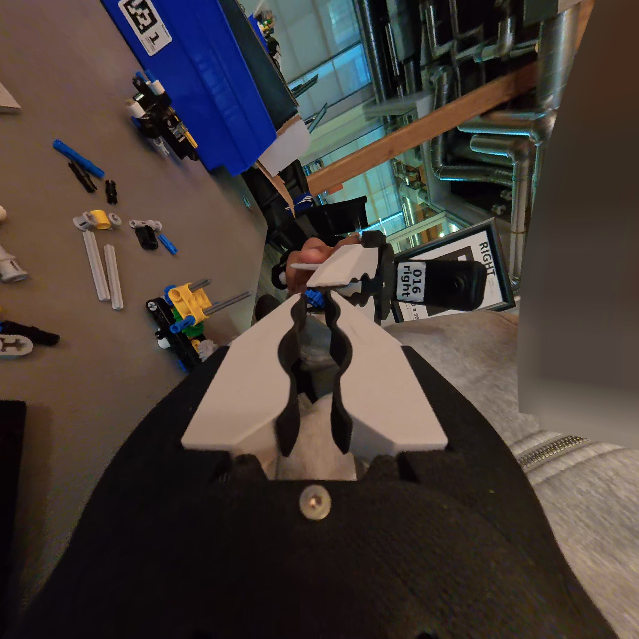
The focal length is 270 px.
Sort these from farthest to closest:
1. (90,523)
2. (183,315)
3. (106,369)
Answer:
1. (183,315)
2. (106,369)
3. (90,523)

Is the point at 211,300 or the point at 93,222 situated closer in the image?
the point at 93,222

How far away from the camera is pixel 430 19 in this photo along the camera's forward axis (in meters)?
3.190

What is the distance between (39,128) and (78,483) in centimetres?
17.7

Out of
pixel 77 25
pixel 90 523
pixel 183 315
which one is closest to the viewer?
pixel 90 523

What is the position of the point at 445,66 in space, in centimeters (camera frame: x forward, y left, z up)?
(308.2, -145.2, 290.6)

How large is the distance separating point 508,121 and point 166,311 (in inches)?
122.32

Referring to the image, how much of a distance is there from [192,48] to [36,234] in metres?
0.290

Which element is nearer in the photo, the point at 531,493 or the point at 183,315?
the point at 531,493

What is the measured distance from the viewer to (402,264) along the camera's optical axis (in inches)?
10.90

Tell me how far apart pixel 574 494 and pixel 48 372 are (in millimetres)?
281

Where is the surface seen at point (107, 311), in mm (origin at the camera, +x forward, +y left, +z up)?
(138, 109, 4)

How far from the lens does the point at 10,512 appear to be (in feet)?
0.253

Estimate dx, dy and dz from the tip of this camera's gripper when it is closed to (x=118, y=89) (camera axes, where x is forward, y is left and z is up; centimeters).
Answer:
(7.7, 17.2, 18.2)

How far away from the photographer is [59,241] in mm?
128

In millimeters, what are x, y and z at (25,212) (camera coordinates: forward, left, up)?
(119, 131, 48)

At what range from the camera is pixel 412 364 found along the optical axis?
3.43 inches

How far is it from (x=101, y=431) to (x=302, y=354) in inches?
10.60

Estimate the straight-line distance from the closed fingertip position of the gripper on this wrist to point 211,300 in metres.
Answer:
0.128

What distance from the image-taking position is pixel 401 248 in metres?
4.649

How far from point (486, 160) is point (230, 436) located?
3.878m

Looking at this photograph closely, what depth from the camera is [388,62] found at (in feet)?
15.148

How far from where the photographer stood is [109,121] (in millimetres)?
201

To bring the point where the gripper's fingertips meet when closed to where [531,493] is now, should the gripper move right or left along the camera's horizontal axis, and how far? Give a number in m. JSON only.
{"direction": "right", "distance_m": 0.044}

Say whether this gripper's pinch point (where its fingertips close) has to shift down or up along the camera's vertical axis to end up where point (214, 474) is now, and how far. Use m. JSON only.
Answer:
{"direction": "down", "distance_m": 0.048}

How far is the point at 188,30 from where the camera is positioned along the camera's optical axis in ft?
0.885

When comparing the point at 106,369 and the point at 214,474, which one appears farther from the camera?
the point at 106,369
